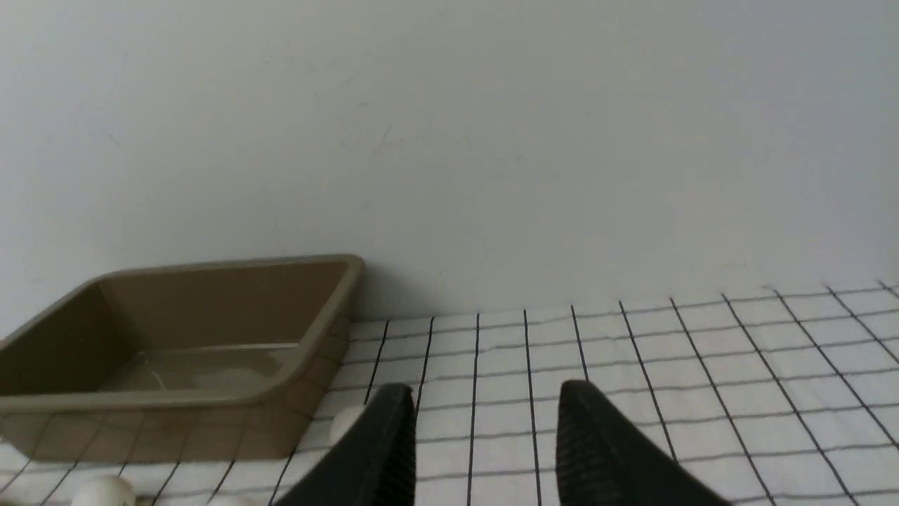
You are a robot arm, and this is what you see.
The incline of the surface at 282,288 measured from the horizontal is 86 degrees.
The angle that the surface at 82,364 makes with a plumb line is 8 degrees.
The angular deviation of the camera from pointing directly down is 65 degrees.
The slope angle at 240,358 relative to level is 1 degree.
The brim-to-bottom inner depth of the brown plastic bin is 86 mm.
